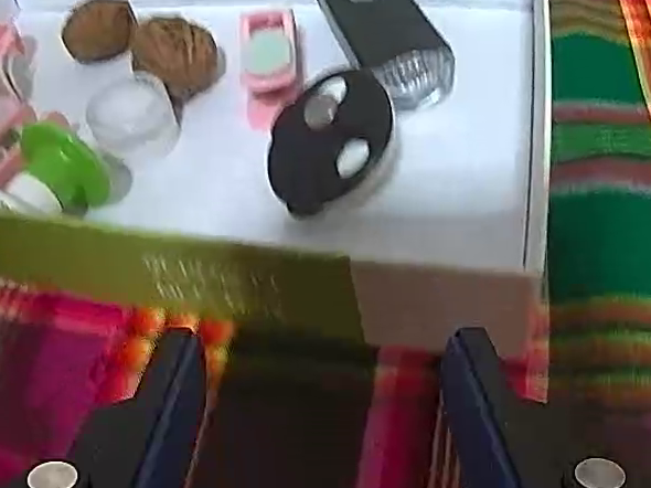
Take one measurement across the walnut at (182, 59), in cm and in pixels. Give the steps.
True size: about 3.2 cm
Edge pixels: (139, 24), (212, 83)
Size in the image = sqrt((212 - 139)^2 + (83 - 24)^2) = 94 px
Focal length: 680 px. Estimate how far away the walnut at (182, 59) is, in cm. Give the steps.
Distance from the camera = focal length * true size / size in the image = 680 * 3.2 / 94 = 23.1 cm
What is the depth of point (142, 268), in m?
0.156
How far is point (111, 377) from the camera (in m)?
0.161
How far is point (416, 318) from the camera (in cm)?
14.2
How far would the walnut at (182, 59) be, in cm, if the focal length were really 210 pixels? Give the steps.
Distance from the camera = focal length * true size / size in the image = 210 * 3.2 / 94 = 7.1 cm
